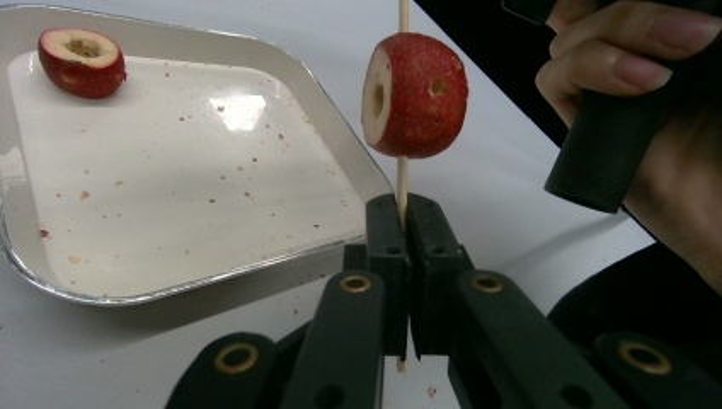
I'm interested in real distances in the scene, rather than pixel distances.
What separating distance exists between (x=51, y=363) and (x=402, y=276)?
0.333 ft

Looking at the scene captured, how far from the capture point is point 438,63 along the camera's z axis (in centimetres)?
7.4

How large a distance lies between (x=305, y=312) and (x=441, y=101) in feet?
0.34

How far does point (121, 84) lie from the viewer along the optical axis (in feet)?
0.57

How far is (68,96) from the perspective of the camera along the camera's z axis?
0.16 meters

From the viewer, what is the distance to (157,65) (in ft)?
0.64

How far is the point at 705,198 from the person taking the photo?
0.394 ft

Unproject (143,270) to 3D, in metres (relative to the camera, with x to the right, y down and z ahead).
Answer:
(-0.074, 0.023, 0.126)

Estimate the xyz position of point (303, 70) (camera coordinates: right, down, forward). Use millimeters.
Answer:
(-35, -83, 231)

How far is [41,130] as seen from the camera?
0.14 meters

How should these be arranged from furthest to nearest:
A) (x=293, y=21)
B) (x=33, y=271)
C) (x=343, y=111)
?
(x=293, y=21), (x=343, y=111), (x=33, y=271)

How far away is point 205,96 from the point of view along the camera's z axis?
195 mm

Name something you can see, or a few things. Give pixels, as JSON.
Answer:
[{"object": "thin wooden skewer", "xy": [404, 183]}]

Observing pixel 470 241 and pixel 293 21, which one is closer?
pixel 470 241

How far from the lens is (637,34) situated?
0.337ft

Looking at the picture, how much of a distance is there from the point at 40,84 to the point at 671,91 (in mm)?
230

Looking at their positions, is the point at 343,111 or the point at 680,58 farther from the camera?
the point at 343,111
